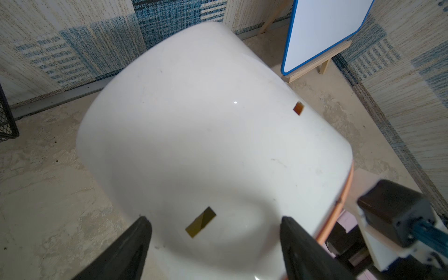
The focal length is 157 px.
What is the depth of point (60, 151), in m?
0.301
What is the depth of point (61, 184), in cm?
28.8
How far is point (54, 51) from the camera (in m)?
0.279
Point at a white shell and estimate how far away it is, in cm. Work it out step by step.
Position in the image: (206, 120)
Edges: (131, 62), (279, 235)
Apparent size = √((279 - 131)² + (235 - 62)²) = 228 px
Actual size ≈ 15.5 cm
Distance from the camera = focal length × actual size / apparent size = 157 × 15.5 / 228 = 10.7 cm
